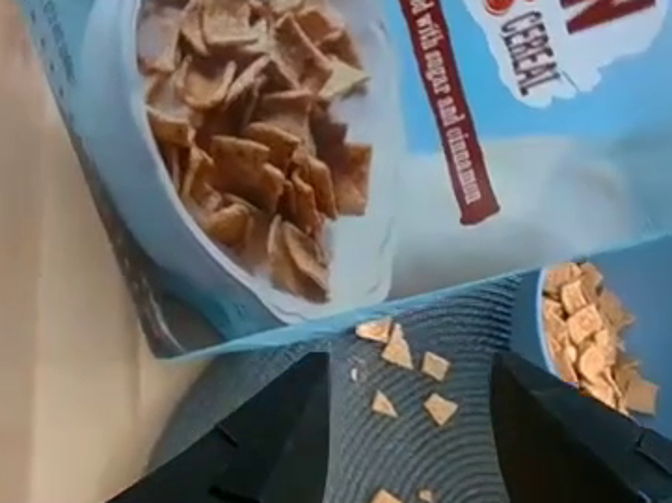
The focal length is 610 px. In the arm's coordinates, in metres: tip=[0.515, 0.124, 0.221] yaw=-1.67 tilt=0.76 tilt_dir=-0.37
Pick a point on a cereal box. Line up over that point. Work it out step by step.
Cereal box: pixel (384, 125)
Going straight down, the gripper lands at: (286, 468)
Error right in the image ~ 0.009 m
Error up in the image ~ 0.099 m
Image right, in the arm's axes = (cos(yaw), sin(yaw)) = (cos(-1.67), sin(-1.67)) = (-0.099, -0.995)
Image up, in the arm's axes = (-sin(yaw), cos(yaw)) = (0.995, -0.099)
Move = error right * image right + error up * image up = 0.009 * (-0.099, -0.995) + 0.099 * (0.995, -0.099) = (0.098, -0.019) m
Goal = tip + move = (0.515, 0.124) + (0.098, -0.019) = (0.613, 0.105) m
Length of the move = sqrt(0.098**2 + (-0.019)**2) = 0.100 m
Lined up to begin with (within 0.02 m)? 0.100 >= 0.02, so no
